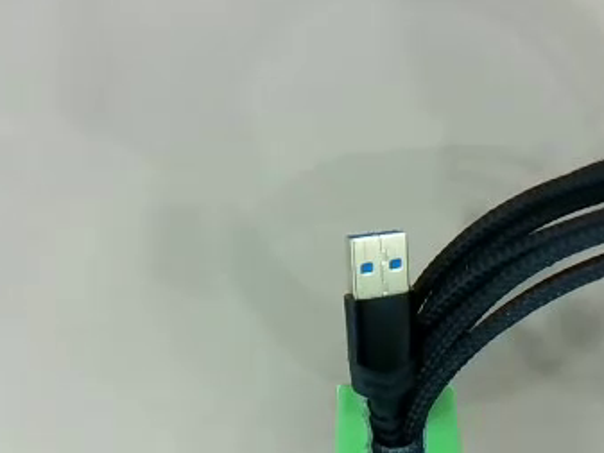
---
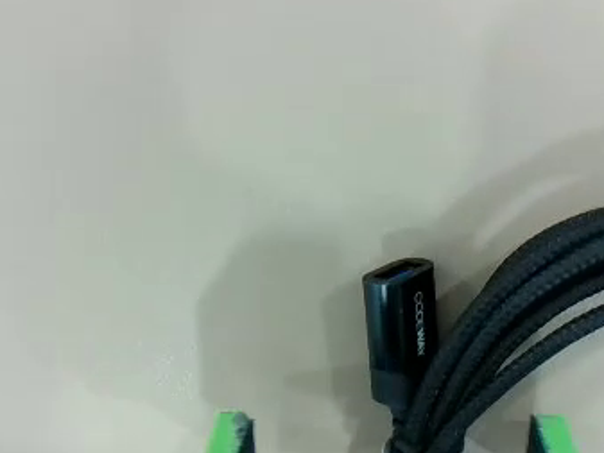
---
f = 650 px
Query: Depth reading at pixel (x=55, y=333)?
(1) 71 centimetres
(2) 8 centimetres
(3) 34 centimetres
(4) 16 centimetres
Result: 4
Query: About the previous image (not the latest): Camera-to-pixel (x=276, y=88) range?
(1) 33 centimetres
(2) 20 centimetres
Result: 2
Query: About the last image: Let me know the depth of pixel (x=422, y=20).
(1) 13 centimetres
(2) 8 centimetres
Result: 1
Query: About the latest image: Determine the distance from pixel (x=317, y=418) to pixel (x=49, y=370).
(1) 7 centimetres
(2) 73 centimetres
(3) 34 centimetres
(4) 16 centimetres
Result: 1
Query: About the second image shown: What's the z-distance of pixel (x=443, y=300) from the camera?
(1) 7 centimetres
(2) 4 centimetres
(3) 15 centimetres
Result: 3
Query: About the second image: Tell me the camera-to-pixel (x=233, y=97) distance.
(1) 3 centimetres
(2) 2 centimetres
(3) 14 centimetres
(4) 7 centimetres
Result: 3
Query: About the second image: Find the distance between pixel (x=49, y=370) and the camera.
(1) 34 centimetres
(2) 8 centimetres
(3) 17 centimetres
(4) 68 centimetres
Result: 3
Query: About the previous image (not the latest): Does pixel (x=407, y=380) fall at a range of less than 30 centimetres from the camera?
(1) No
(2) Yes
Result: 2
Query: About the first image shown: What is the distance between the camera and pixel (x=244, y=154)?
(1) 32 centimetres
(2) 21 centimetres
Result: 2
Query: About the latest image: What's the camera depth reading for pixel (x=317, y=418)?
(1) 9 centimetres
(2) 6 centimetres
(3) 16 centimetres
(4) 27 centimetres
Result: 3
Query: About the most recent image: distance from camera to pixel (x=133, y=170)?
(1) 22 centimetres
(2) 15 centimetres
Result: 2
